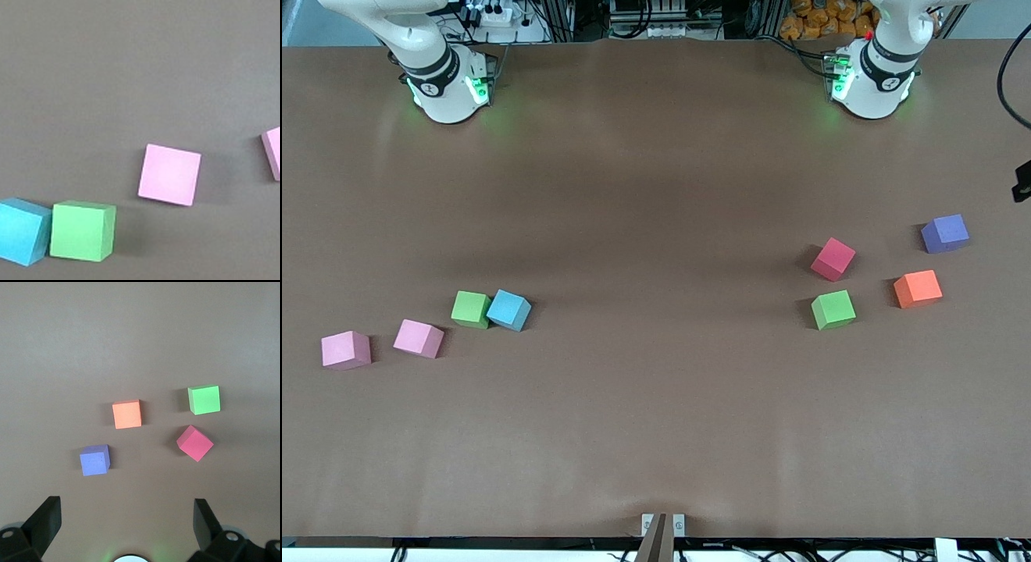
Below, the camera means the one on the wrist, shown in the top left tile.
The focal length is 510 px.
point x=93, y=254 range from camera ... 57 cm
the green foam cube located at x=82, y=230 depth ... 58 cm
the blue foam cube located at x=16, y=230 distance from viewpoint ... 59 cm
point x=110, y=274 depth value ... 63 cm
